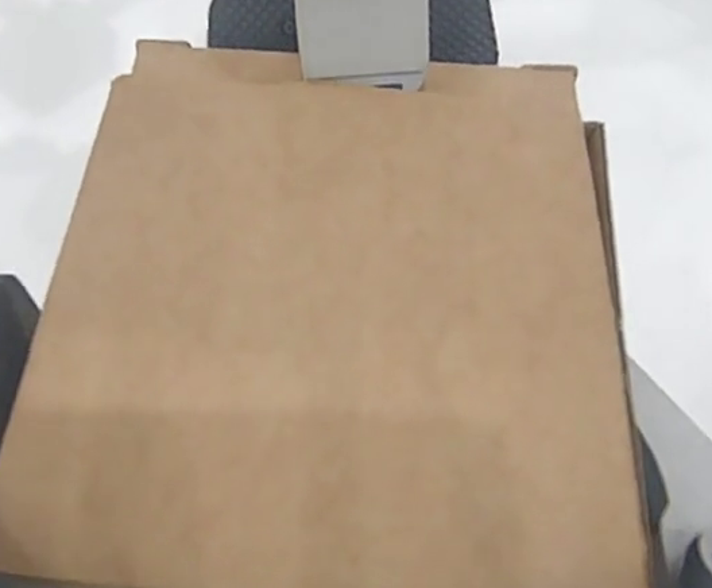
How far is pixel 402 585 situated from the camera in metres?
0.074

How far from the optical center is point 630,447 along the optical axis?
8.4 centimetres

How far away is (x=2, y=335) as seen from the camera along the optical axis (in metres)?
0.096

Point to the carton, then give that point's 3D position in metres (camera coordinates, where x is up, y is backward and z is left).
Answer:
(331, 355), at (-0.008, -0.086, 0.003)

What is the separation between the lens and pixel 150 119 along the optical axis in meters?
0.104

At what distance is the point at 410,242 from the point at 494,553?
0.044 metres

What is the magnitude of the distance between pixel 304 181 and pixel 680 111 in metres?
0.181

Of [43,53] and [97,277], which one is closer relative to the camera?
[97,277]

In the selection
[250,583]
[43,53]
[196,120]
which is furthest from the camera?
[43,53]

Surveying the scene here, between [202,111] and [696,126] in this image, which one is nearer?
[202,111]

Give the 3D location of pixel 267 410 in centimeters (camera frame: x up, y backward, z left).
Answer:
(-1.5, -8.3, 1.1)

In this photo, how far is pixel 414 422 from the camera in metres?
0.082

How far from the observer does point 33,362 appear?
86mm

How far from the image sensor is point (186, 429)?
0.081m

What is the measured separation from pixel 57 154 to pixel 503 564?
0.596 ft

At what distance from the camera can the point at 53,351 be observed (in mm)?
86

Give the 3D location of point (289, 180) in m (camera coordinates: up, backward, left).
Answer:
(0.018, -0.100, 0.010)

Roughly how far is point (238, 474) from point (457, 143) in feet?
0.199
